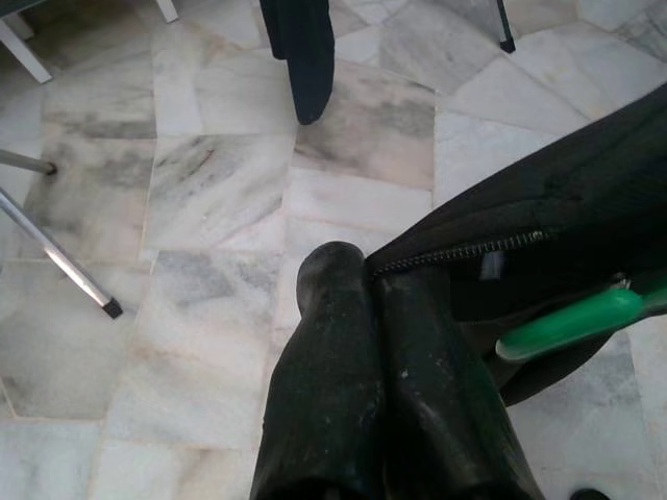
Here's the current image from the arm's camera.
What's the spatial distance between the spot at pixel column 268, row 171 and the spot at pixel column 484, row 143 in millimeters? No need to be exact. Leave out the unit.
458

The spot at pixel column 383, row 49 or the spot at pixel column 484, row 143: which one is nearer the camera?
spot at pixel column 484, row 143

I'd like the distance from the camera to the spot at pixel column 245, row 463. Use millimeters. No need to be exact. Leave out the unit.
637

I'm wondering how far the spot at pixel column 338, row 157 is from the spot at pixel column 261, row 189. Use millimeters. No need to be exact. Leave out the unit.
176

